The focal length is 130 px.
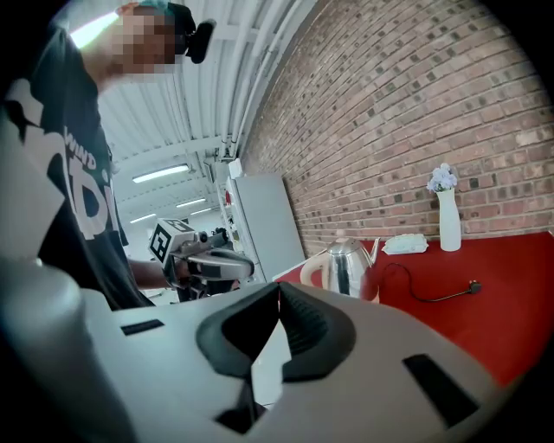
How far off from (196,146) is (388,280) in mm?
3209

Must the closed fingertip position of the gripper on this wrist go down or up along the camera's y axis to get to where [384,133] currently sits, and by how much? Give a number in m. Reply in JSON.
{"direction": "up", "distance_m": 0.478}

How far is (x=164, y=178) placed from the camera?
3031 mm

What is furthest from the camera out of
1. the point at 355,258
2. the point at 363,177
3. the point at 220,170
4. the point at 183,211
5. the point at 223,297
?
the point at 183,211

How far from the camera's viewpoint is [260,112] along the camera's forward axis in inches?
59.50

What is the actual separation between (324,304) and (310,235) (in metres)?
1.298

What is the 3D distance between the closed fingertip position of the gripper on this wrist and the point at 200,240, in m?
0.185

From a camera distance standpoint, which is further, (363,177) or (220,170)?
(220,170)

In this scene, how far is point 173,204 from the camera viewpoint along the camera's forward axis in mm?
3912

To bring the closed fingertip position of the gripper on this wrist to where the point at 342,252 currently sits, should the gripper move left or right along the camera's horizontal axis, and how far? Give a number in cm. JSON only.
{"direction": "right", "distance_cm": 16.9}

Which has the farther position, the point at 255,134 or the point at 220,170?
the point at 220,170

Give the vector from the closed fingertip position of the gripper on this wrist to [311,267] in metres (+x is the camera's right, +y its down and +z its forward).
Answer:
(0.097, 0.085, 0.232)

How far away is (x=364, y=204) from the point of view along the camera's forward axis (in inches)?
28.21

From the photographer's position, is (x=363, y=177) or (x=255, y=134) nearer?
(x=363, y=177)

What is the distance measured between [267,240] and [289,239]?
0.247m

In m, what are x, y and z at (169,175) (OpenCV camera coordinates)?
(-3.106, -1.207, 2.984)

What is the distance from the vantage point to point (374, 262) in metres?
0.310

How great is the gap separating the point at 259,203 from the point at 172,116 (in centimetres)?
202.3

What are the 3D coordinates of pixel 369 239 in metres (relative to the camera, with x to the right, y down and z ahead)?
(0.587, 0.141, 0.741)

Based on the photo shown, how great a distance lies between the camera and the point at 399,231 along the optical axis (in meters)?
0.556

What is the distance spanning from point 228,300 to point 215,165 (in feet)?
11.133

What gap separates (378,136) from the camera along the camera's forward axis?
0.515 meters

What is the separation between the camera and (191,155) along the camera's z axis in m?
2.578

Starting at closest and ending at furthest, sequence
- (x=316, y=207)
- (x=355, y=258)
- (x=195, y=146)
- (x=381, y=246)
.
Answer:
(x=355, y=258)
(x=381, y=246)
(x=316, y=207)
(x=195, y=146)

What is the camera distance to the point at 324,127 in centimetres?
79.2

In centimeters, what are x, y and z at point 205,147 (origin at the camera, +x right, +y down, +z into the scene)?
(-149.4, -143.9, 229.1)

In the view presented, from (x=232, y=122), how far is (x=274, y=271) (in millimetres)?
2281
